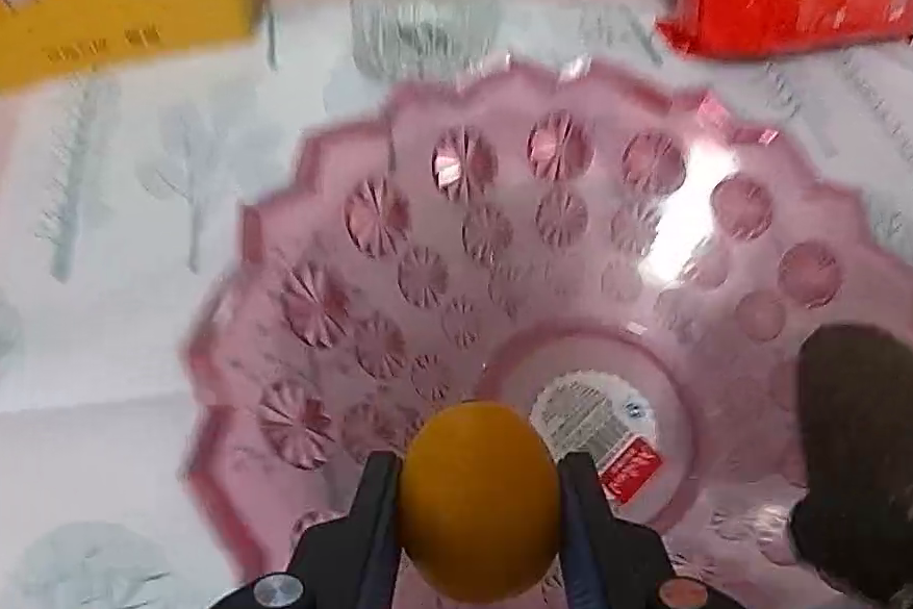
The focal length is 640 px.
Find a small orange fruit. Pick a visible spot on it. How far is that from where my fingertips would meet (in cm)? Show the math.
Where the fingertips would meet: at (468, 478), depth ~ 13.1 cm
Small orange fruit: at (481, 486), depth ~ 10.4 cm
Forward = object depth - fingertip depth = 10.4 - 13.1 = -2.7 cm
Right of the fingertips ~ 0.2 cm
Down from the fingertips ~ -0.6 cm
Distance = sqrt(forward**2 + right**2 + down**2) = sqrt((-2.7)**2 + 0.2**2 + (-0.6)**2) = 2.8 cm
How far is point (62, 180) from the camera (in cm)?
28.1
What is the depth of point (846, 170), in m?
0.353
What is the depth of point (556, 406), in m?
0.251
